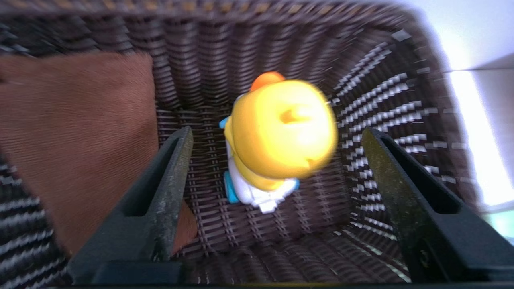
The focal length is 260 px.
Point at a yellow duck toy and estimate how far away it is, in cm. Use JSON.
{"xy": [279, 127], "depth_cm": 11.5}
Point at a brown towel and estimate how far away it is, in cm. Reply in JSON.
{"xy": [79, 145], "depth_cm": 12.6}
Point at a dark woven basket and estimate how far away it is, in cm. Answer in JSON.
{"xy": [347, 45], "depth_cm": 19.9}
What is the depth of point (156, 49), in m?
0.165
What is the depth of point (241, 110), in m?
0.131
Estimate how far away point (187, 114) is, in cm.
23.2
